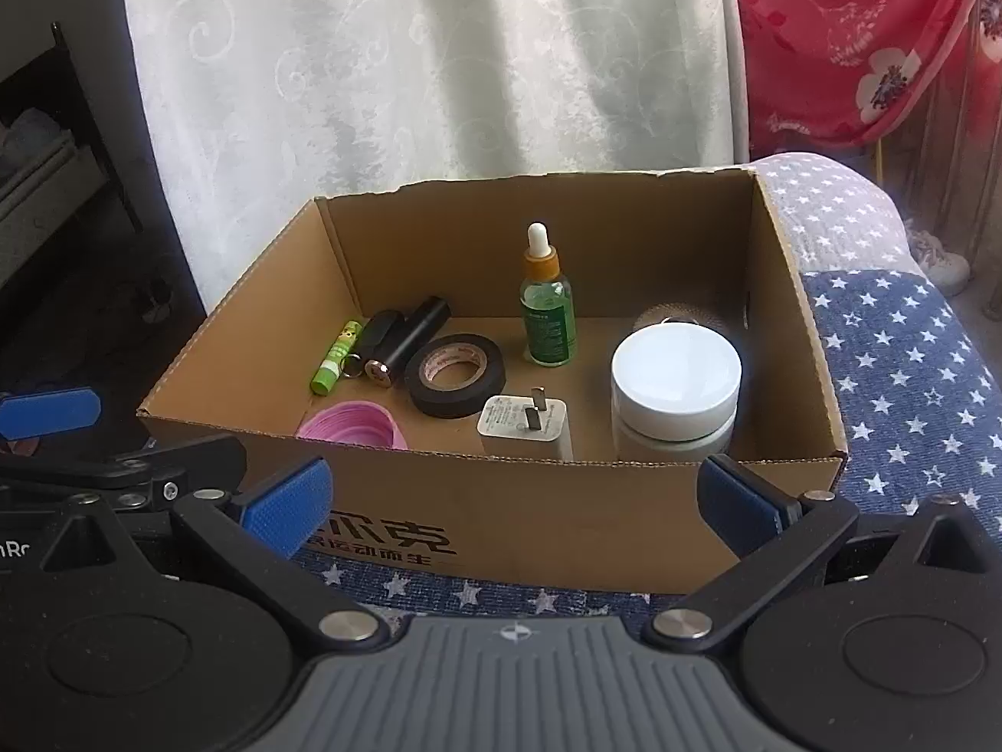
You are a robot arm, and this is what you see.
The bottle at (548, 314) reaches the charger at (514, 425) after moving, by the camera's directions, 2 cm to the left, 5 cm down and 7 cm back.
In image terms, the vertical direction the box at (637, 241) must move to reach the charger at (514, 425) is down.
